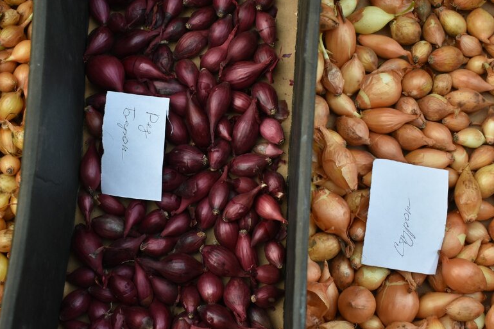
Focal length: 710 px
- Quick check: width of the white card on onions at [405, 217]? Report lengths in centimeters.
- 6 cm.
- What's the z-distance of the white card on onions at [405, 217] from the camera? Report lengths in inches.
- 21 in.
